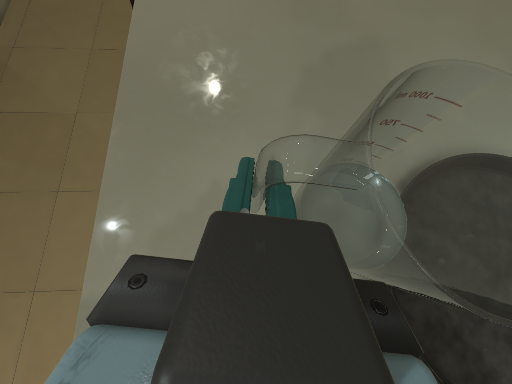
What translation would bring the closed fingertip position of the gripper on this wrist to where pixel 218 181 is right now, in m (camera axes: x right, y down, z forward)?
(-0.058, 0.004, 0.129)

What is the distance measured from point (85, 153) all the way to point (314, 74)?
1676 mm

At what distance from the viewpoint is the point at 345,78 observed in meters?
0.36

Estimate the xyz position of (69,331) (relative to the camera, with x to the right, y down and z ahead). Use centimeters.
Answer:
(-104.2, 78.0, 114.0)

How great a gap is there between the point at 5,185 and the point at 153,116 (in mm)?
1800

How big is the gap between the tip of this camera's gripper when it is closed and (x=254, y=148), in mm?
154

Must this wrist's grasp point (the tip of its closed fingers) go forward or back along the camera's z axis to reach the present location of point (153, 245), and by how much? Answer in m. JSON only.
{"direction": "forward", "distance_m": 0.102}

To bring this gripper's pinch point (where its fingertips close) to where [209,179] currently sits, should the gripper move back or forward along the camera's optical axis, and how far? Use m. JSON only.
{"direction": "forward", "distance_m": 0.130}

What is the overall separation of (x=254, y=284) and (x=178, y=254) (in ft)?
0.86

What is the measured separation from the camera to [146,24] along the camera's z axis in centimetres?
36.9

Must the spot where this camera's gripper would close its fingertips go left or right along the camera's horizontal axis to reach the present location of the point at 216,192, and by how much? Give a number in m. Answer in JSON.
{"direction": "left", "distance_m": 0.060}

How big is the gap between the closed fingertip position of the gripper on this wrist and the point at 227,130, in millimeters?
177

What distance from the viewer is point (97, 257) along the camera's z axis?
26.2 centimetres

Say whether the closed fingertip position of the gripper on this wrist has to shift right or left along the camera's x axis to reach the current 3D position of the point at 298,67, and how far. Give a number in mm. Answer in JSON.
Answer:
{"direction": "right", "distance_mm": 72}

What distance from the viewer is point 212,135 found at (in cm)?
31.6

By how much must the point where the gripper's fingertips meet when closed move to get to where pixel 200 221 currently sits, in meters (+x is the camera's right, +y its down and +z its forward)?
(-0.080, 0.060, 0.113)

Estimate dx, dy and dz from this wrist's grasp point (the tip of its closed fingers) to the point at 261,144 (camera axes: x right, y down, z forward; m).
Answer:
(0.005, -0.054, 0.149)

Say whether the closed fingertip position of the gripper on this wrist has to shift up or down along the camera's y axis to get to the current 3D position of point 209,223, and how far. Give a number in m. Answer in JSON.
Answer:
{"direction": "down", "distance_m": 0.027}

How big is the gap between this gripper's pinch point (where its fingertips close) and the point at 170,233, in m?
0.18

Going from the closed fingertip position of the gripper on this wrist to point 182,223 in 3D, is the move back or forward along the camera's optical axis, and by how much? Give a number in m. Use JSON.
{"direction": "forward", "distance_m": 0.111}
